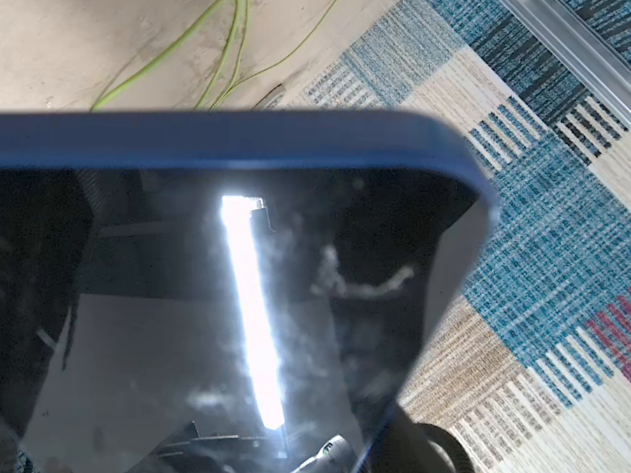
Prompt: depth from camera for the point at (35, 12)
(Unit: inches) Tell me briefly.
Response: Relative to the camera, the point at (35, 12) sits at a depth of 4.6 in.

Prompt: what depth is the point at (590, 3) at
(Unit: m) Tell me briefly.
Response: Looking through the camera, the point at (590, 3) is about 0.579 m away.

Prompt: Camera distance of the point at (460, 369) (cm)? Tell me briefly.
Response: In camera coordinates, the point at (460, 369) has a depth of 69.6 cm.

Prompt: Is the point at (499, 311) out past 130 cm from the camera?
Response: no

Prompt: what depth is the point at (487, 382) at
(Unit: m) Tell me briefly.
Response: The depth of the point at (487, 382) is 0.698 m.

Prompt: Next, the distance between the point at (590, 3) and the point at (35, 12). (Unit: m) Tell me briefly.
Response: The point at (590, 3) and the point at (35, 12) sit about 0.631 m from each other.

